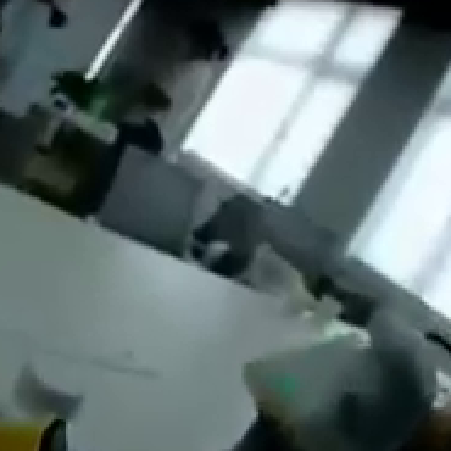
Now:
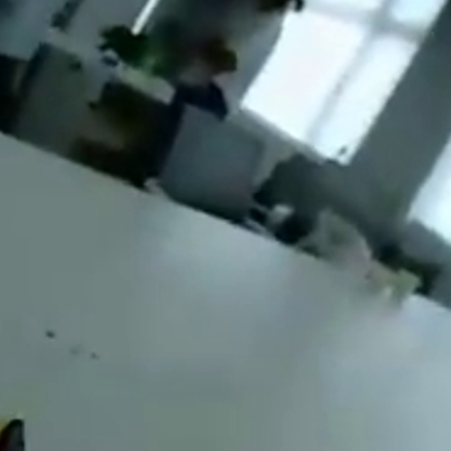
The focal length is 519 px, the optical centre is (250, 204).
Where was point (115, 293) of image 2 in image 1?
[32, 287]
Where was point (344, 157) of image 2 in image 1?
[286, 198]
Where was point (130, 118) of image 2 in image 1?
[75, 160]
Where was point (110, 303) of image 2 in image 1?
[26, 293]
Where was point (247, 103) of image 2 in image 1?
[189, 146]
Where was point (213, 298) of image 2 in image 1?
[122, 301]
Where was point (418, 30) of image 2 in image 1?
[358, 73]
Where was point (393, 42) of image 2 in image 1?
[334, 85]
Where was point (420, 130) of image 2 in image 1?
[358, 170]
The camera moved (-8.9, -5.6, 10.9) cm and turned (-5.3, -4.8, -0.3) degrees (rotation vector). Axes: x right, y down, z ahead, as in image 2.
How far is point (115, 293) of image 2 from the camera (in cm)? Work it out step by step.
Same point in image 1: (32, 287)
Lens distortion: too large to triangulate
Depth ≈ 60.4 cm
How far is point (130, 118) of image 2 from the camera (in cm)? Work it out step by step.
Same point in image 1: (75, 160)
Lens distortion: too large to triangulate
Depth ≈ 347.3 cm
